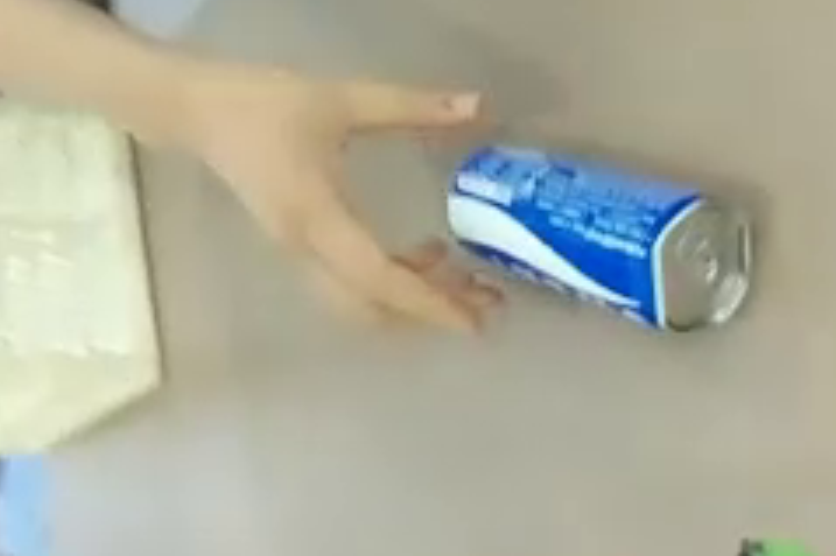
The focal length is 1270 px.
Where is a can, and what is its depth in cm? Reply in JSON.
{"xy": [655, 250], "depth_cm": 41.4}
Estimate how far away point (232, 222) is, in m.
0.838
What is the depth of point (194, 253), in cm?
90.6
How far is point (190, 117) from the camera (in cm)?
55.4
